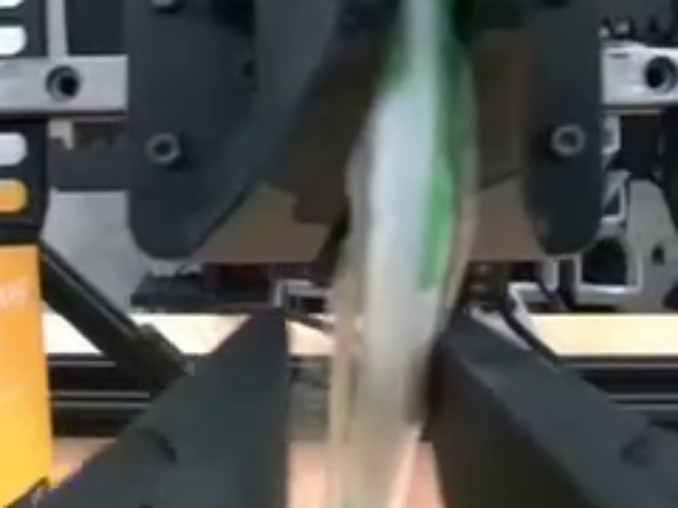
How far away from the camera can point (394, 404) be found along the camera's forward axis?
109mm

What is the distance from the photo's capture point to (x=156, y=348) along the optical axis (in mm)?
529

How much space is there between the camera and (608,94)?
0.159 m

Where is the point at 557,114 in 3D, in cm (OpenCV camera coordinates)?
(3.3, -2.2, 14.2)

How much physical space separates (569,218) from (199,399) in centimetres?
8.1

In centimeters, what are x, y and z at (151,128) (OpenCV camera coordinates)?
(-3.0, -2.0, 14.1)

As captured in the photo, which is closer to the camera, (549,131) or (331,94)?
(331,94)

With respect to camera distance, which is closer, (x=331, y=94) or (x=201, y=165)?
(x=331, y=94)

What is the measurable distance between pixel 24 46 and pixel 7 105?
0.055ft

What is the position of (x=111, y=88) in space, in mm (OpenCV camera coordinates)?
(-39, -29, 154)

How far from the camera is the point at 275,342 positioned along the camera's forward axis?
0.313 feet

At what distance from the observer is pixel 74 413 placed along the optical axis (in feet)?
1.742

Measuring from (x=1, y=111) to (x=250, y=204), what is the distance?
0.060 meters

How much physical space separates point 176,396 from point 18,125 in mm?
98

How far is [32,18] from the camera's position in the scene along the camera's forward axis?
163 millimetres

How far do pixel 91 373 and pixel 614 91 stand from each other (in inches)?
18.33

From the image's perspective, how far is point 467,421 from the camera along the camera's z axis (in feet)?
0.304

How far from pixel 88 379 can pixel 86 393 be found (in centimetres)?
1.5

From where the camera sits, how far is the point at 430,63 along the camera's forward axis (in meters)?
0.095

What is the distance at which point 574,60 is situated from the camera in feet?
0.463
